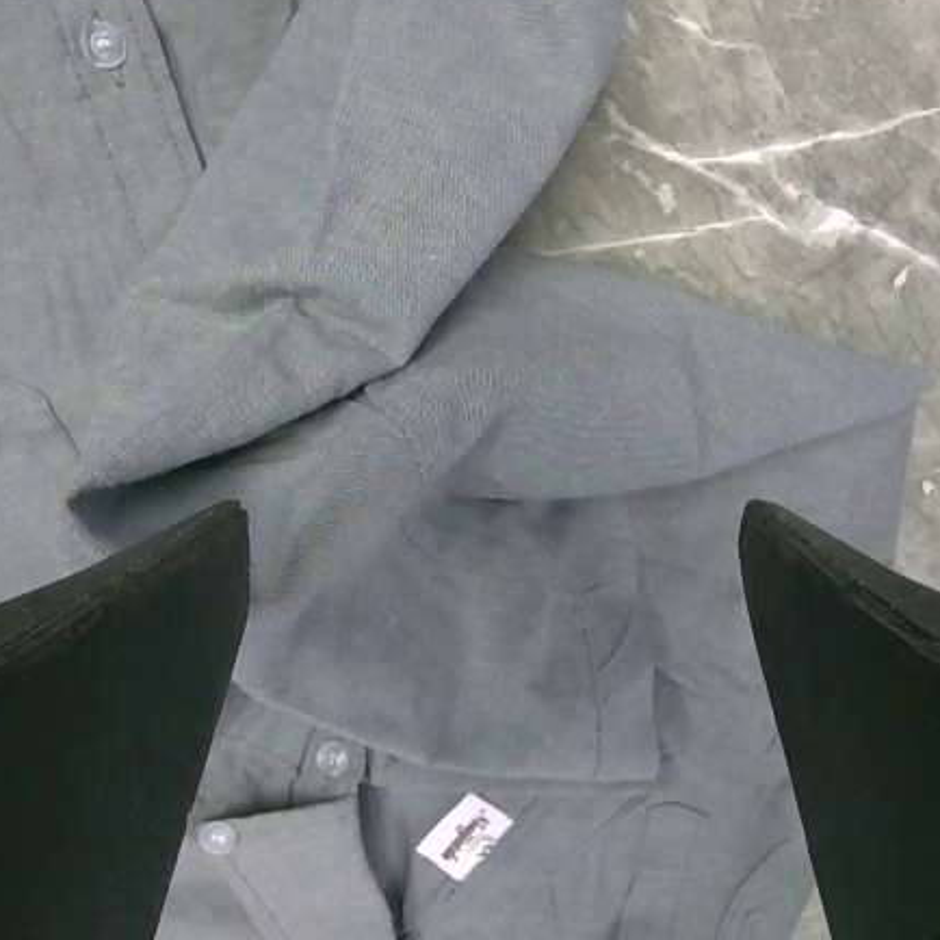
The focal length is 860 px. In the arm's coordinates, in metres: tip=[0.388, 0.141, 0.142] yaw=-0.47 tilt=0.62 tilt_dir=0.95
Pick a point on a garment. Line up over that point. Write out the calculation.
Garment: at (176, 172)
Where the gripper would land: (477, 433)
Gap right in the picture ≈ -0.082 m
Gap up in the picture ≈ 0.060 m
Picture right, in the arm's axes = (cos(yaw), sin(yaw)) = (cos(-0.47), sin(-0.47)) = (0.892, -0.453)
Picture up, in the arm's axes = (-sin(yaw), cos(yaw)) = (0.453, 0.892)
Move = gap right × picture right + gap up × picture up = -0.082 × (0.892, -0.453) + 0.060 × (0.453, 0.892) = (-0.046, 0.091) m
Goal = tip + move = (0.388, 0.141) + (-0.046, 0.091) = (0.342, 0.232) m
Length of the move = √((-0.046)² + 0.091²) = 0.102 m
Lined up before moving (within 0.02 m)? 0.102 ≥ 0.02, so no
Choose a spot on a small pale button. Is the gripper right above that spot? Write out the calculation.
Small pale button: at (105, 46)
Where the gripper would land: (477, 433)
Gap right in the picture ≈ -0.099 m
Gap up in the picture ≈ 0.095 m
Picture right, in the arm's axes = (cos(yaw), sin(yaw)) = (cos(-0.47), sin(-0.47)) = (0.892, -0.453)
Picture up, in the arm's axes = (-sin(yaw), cos(yaw)) = (0.453, 0.892)
Move = gap right × picture right + gap up × picture up = -0.099 × (0.892, -0.453) + 0.095 × (0.453, 0.892) = (-0.045, 0.130) m
Goal = tip + move = (0.388, 0.141) + (-0.045, 0.130) = (0.343, 0.271) m
Length of the move = √((-0.045)² + 0.130²) = 0.138 m
Lined up (within 0.02 m)? 0.138 ≥ 0.02, so no
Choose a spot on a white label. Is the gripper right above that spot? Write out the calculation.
White label: at (471, 830)
Where the gripper would land: (477, 433)
Gap right in the picture ≈ -0.002 m
Gap up in the picture ≈ -0.178 m
Picture right, in the arm's axes = (cos(yaw), sin(yaw)) = (cos(-0.47), sin(-0.47)) = (0.892, -0.453)
Picture up, in the arm's axes = (-sin(yaw), cos(yaw)) = (0.453, 0.892)
Move = gap right × picture right + gap up × picture up = -0.002 × (0.892, -0.453) + (-0.178) × (0.453, 0.892) = (-0.082, -0.158) m
Goal = tip + move = (0.388, 0.141) + (-0.082, -0.158) = (0.306, -0.017) m
Length of the move = √((-0.082)² + (-0.158)²) = 0.178 m
Lined up (within 0.02 m)? 0.178 ≥ 0.02, so no
